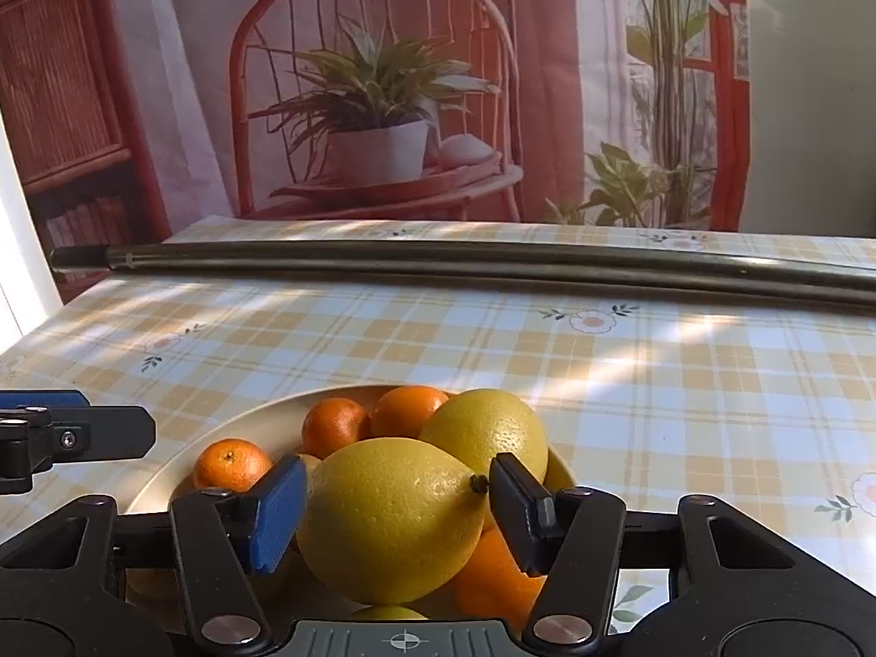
Query: Set the gripper width for the large lemon at pixel (392,522): how wide is it? Measure in mm.
Result: 43
Query: The large lemon at pixel (392,522) or the bowl: which one is farther away from the camera?
Result: bowl
